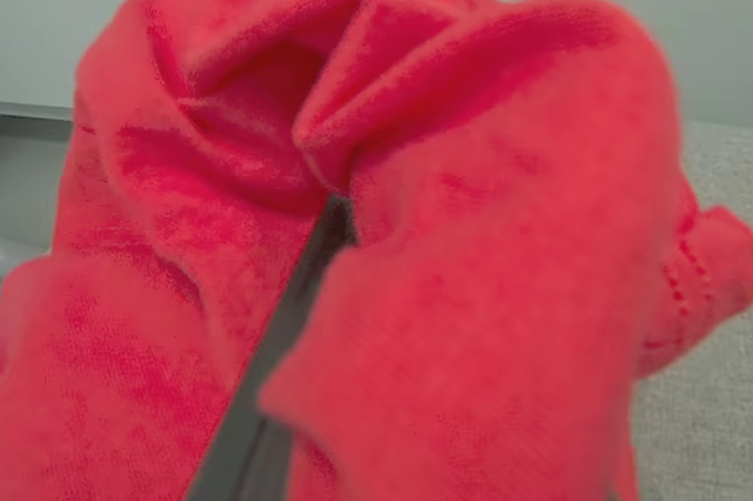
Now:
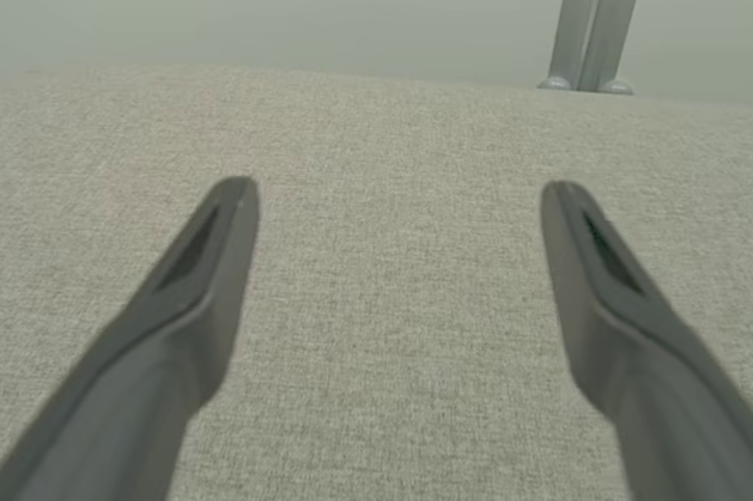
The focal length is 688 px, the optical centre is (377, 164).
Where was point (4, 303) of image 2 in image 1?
out of view
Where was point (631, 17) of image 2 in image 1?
out of view
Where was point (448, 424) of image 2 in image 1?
out of view
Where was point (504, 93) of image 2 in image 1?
out of view
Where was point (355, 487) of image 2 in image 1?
out of view
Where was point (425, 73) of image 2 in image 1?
out of view
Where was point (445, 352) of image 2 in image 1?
out of view
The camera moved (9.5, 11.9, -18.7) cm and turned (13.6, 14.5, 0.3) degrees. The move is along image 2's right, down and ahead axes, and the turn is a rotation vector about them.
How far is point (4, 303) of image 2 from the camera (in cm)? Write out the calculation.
Match in image 1: out of view, so can't triangulate
Estimated depth ≈ 26.1 cm
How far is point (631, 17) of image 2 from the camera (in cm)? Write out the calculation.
Match in image 1: out of view, so can't triangulate
Estimated depth ≈ 73.5 cm
